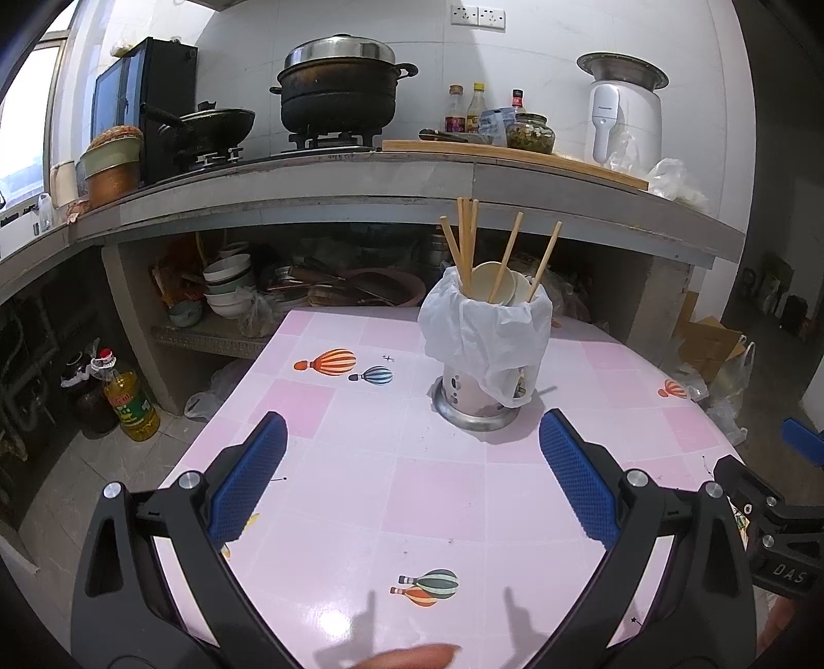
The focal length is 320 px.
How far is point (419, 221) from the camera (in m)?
0.50
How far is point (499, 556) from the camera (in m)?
0.23
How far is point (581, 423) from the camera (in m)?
0.37
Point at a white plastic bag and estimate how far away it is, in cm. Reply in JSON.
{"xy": [496, 345], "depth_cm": 29.5}
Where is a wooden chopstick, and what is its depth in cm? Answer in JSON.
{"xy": [536, 282], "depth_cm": 32.9}
